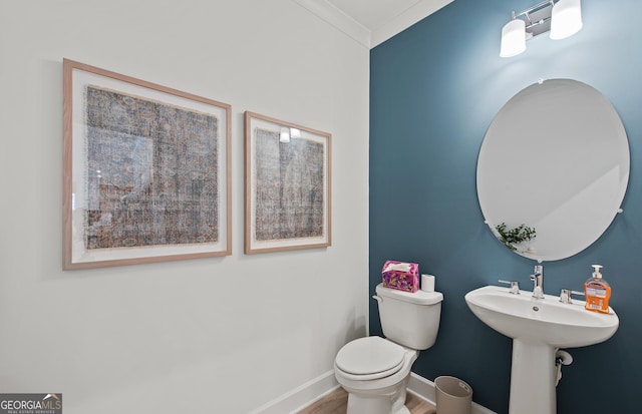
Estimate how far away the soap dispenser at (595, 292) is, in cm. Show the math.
Edge pixels: (598, 264), (598, 312)
Real size ≈ 20.8 cm
Size in pixels = 312 - 264 = 48 px
Focal length ≈ 290 px
Distance = focal length * real size / size in pixels = 290 * 20.8 / 48 = 125.7 cm
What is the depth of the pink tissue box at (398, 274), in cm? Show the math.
Edge pixels: (381, 276), (419, 276)
Real size ≈ 24.6 cm
Size in pixels = 419 - 381 = 38 px
Distance = focal length * real size / size in pixels = 290 * 24.6 / 38 = 187.7 cm
